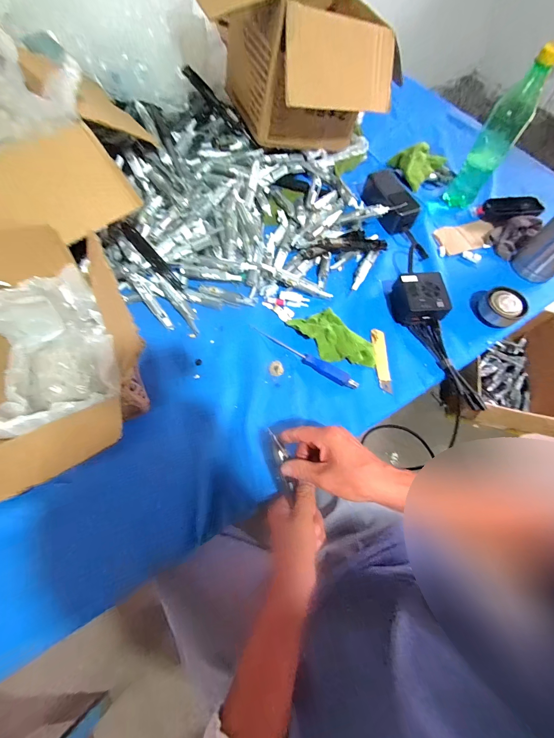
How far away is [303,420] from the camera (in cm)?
41.8

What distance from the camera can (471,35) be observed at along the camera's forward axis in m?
1.342

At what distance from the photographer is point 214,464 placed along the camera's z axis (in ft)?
1.288

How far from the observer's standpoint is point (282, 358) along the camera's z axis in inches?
18.17

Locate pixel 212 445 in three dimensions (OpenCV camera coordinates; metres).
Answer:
(-0.092, 0.109, 0.406)

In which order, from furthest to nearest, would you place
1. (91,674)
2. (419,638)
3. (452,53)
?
(452,53) > (91,674) > (419,638)

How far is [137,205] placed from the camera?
42.4 centimetres

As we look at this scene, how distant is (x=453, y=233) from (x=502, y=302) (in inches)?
7.40

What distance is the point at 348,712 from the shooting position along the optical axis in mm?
346

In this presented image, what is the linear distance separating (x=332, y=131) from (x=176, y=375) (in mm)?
573

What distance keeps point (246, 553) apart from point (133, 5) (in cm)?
105.7

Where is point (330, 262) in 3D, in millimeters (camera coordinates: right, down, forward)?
(103, -204, 545)

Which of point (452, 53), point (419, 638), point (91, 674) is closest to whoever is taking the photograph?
point (419, 638)

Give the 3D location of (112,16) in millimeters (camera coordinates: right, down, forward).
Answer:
(-319, -688, 554)

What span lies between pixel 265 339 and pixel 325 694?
1.564 feet

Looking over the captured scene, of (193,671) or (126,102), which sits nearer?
(193,671)

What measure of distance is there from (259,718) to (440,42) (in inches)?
93.87

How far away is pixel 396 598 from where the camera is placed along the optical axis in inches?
15.78

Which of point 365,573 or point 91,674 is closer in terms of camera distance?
point 365,573

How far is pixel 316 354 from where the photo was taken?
1.527ft

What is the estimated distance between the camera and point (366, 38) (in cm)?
46.0

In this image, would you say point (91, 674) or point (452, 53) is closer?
point (91, 674)

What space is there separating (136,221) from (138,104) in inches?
9.58
